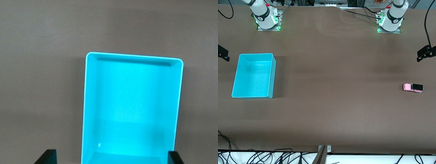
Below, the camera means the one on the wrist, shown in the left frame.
[request] The turquoise bin seen at (131, 115) and pixel (48, 87): distance in inches?
[reply] 10.7
[request] Pixel (196, 136) and pixel (77, 97): distance in inches?
[reply] 15.4
[request] Pixel (45, 87) and pixel (106, 56): distance in inches?
[reply] 9.1
